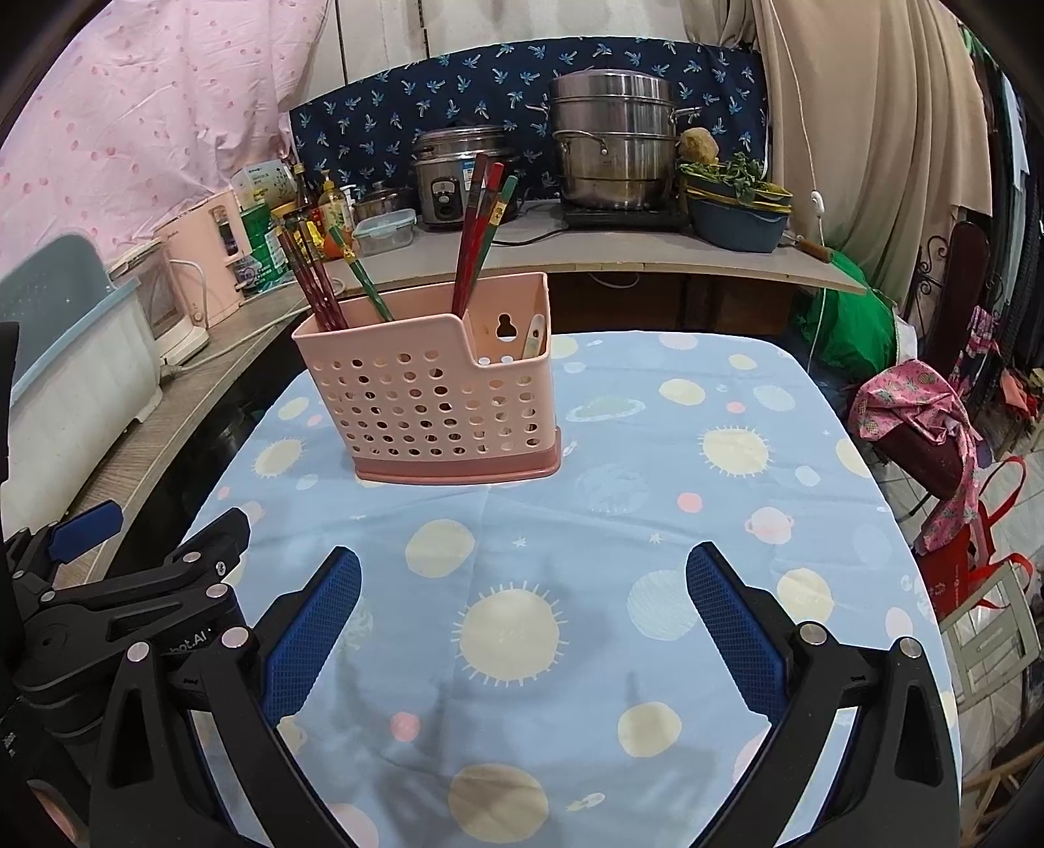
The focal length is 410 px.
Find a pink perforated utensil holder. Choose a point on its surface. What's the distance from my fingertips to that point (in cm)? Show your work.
Where the fingertips would meet: pixel (528, 549), depth ≈ 12.9 cm
Pink perforated utensil holder: pixel (429, 396), depth ≈ 27.4 cm
Forward = object depth − fingertip depth = 27.4 − 12.9 = 14.5 cm
Right of the fingertips ≈ -6.7 cm
Down from the fingertips ≈ -6.6 cm
Total distance = √(forward² + right² + down²) = √(14.5² + (-6.7)² + (-6.6)²) = 17.3 cm
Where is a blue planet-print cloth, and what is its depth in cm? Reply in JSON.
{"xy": [527, 678], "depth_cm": 20.5}
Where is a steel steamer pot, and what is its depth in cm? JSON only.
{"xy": [614, 130], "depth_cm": 61.3}
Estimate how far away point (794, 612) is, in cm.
20.2
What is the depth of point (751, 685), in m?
0.066
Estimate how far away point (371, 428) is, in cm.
30.3
